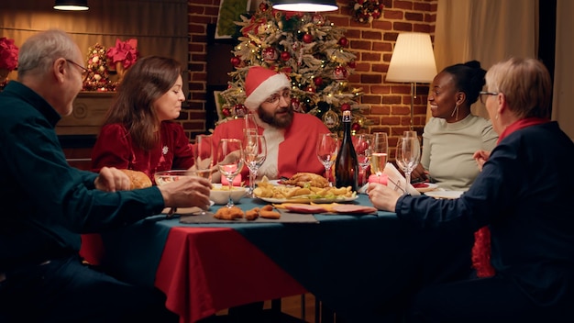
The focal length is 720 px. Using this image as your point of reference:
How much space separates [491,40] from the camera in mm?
6062

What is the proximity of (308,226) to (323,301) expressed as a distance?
0.26m

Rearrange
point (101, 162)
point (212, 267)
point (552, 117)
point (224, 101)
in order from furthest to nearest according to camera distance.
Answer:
1. point (224, 101)
2. point (552, 117)
3. point (101, 162)
4. point (212, 267)

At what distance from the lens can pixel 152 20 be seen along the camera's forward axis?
21.3ft

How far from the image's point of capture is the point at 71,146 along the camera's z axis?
20.6ft

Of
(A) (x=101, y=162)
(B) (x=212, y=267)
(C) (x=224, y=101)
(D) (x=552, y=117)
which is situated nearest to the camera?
(B) (x=212, y=267)

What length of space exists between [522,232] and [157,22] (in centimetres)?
480

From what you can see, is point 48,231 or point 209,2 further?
point 209,2

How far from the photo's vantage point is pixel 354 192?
274 cm

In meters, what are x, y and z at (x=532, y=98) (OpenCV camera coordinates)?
(0.80, -0.21, 2.37)

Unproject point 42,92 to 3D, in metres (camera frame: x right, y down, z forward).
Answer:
(-0.76, -0.22, 2.26)

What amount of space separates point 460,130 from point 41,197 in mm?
2421

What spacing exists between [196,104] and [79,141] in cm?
108

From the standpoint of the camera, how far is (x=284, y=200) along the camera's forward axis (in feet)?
8.48

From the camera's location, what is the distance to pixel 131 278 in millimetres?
2389

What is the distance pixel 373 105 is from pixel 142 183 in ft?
14.3

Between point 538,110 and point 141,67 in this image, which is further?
point 141,67

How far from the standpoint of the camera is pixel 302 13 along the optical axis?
17.1ft

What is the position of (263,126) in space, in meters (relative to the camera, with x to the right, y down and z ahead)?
(-0.14, -0.22, 4.46)

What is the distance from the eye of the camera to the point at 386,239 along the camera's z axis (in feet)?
7.96

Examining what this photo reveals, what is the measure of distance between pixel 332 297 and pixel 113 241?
768mm

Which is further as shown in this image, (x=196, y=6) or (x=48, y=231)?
(x=196, y=6)

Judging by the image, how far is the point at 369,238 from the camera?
2395 mm
